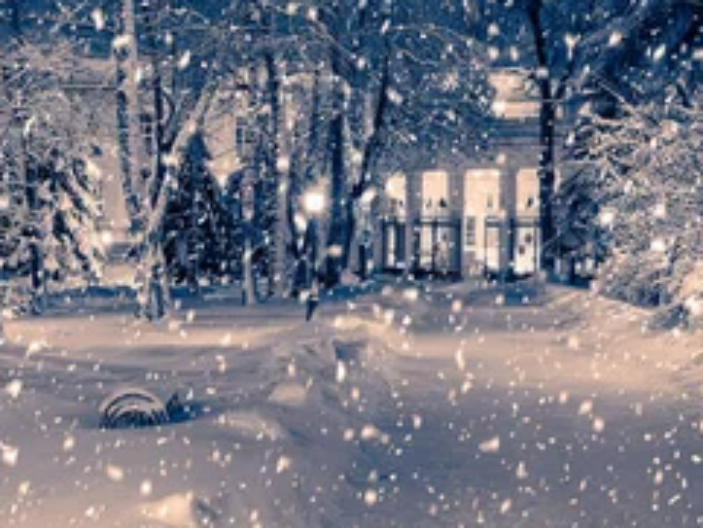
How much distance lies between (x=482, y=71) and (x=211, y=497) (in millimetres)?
26021

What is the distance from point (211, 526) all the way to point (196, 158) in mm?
25235

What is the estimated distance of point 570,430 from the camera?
38.9 ft

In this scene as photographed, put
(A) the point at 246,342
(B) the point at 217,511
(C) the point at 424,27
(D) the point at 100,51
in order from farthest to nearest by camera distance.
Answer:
(C) the point at 424,27
(D) the point at 100,51
(A) the point at 246,342
(B) the point at 217,511

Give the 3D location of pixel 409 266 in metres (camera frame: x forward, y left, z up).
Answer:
(38.25, -1.91, -0.06)

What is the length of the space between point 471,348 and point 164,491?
1233cm

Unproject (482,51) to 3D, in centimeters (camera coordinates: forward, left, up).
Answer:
(3026, -348, 568)

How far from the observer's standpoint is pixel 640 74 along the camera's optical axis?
23229mm

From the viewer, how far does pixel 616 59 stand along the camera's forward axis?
21774 mm

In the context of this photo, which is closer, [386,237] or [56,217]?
[56,217]

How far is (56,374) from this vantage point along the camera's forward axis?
12554 millimetres

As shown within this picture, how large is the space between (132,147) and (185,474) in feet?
34.1

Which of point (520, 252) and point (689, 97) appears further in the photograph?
point (520, 252)

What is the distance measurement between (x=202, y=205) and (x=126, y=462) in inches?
921

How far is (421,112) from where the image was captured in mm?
31925

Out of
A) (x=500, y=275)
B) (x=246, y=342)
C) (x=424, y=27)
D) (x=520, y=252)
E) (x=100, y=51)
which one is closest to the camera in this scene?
(x=246, y=342)

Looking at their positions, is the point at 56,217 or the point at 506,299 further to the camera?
the point at 506,299

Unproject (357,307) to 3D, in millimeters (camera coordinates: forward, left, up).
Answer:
(24448, -102, -910)

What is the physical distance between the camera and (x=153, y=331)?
17.5 meters

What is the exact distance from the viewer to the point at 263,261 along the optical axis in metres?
31.6

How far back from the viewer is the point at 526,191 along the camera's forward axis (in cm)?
4919

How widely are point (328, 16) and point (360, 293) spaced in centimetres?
735

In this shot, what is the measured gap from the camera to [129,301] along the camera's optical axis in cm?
2409
